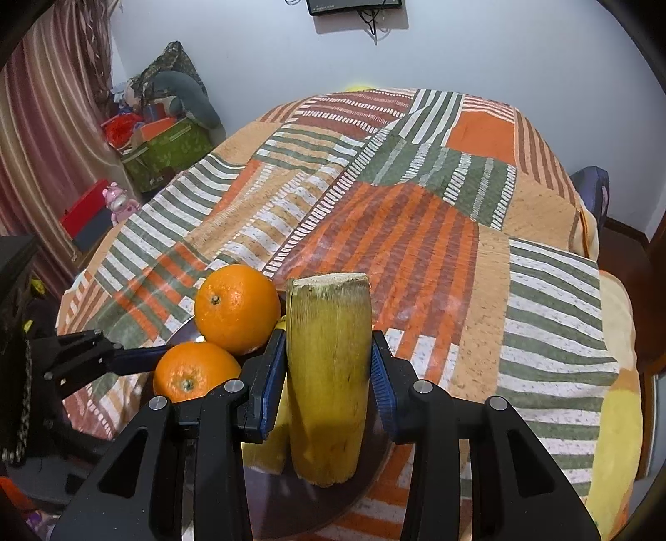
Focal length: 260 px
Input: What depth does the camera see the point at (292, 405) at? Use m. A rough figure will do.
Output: 0.10 m
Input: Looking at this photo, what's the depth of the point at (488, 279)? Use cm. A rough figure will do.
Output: 19 cm
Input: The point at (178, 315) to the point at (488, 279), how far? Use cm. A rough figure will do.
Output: 28 cm
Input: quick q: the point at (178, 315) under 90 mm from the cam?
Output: no
